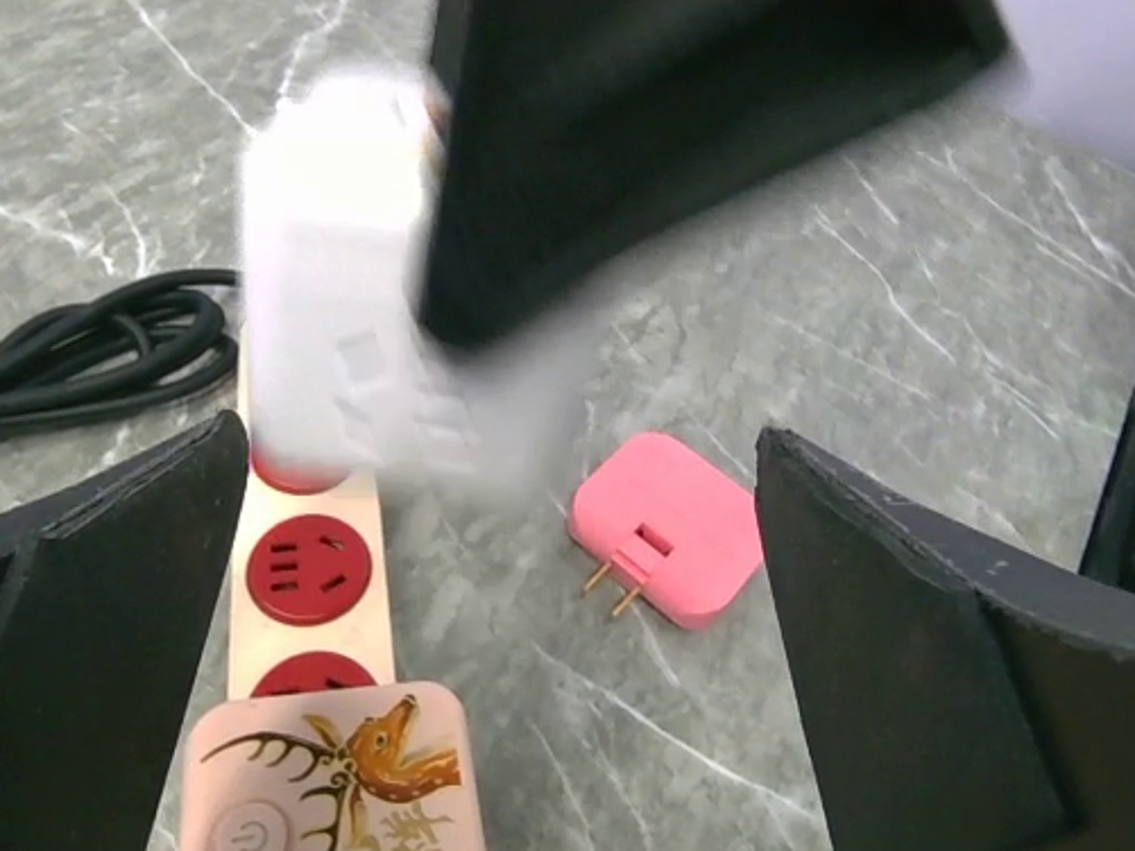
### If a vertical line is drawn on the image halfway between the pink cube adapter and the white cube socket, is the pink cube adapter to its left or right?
Right.

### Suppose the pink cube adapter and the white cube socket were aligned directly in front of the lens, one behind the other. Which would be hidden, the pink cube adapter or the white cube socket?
The pink cube adapter.

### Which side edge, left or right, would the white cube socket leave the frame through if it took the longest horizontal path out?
Right.

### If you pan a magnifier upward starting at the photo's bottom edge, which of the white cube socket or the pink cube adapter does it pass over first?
The pink cube adapter.

